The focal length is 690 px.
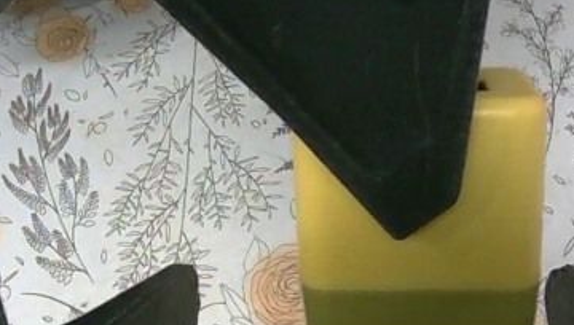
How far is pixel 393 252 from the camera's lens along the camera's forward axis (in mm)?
110

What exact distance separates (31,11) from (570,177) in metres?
0.276

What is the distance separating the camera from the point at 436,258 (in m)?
0.109

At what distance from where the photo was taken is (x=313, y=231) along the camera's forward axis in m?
0.113

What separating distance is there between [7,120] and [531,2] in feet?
0.850

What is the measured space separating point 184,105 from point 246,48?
0.247 metres

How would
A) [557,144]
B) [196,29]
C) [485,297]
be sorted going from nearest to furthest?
[196,29] < [485,297] < [557,144]

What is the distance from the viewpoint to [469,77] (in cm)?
9.5

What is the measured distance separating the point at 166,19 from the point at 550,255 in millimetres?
216

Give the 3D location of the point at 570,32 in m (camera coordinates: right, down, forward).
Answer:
(0.139, -0.064, 0.326)

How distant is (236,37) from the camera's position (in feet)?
0.296

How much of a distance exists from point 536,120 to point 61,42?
0.300 m

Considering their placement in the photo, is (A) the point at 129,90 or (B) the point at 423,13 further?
(A) the point at 129,90

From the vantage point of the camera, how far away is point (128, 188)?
1.047 feet

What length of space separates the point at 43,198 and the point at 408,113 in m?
0.259

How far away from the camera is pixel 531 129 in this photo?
101 mm

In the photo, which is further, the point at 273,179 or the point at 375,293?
the point at 273,179

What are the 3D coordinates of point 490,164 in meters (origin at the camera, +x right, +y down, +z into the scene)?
(0.031, 0.000, 0.103)

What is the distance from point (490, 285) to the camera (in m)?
0.109

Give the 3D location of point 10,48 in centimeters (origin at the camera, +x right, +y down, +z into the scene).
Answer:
(-13.4, -5.5, 36.0)

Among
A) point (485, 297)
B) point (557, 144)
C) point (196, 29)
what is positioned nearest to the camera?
point (196, 29)

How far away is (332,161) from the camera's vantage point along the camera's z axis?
0.100 meters
